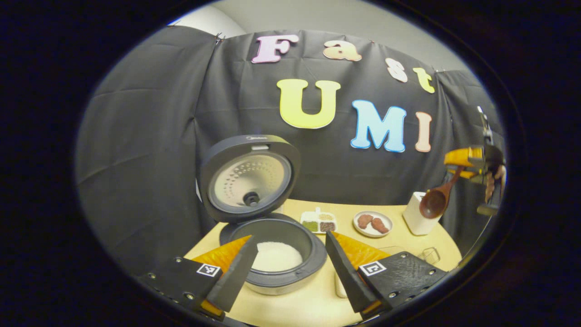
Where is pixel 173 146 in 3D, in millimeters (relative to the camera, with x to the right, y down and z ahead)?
(-669, -133, 615)

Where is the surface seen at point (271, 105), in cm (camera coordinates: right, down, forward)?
(-11.4, -39.8, 74.1)

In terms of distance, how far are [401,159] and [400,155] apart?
0.124 ft

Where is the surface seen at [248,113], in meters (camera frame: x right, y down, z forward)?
(-0.253, -0.359, 0.766)

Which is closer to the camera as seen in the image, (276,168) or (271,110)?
(276,168)

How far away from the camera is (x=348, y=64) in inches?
23.89

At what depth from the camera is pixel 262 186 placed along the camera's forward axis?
0.38 meters

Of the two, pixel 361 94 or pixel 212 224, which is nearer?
pixel 361 94

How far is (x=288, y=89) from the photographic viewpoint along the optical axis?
2.295 ft

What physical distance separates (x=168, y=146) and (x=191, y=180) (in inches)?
11.27

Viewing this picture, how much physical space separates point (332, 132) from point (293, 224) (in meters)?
0.59

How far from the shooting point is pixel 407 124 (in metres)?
0.67

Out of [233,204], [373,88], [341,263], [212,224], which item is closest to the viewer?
[341,263]

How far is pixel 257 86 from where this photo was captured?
2.338 ft

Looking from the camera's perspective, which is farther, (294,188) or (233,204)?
(294,188)

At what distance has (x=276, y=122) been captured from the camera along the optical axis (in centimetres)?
76.9

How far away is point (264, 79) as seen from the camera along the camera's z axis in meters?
0.70

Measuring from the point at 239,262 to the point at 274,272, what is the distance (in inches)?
8.48

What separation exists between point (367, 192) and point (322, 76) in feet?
2.80

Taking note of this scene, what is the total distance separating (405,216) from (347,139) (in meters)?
0.62

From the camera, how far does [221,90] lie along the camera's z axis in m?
0.71

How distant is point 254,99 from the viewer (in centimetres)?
73.9

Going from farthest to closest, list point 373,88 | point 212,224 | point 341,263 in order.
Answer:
point 212,224 > point 373,88 > point 341,263
